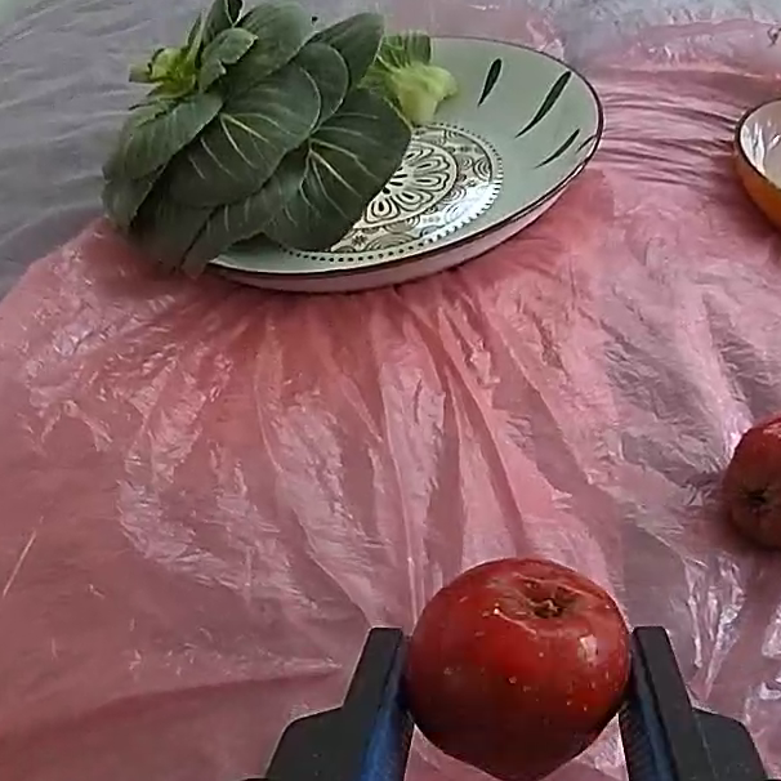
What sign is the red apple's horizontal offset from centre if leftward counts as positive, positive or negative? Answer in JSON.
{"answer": "negative"}
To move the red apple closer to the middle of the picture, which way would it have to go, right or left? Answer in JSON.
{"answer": "left"}
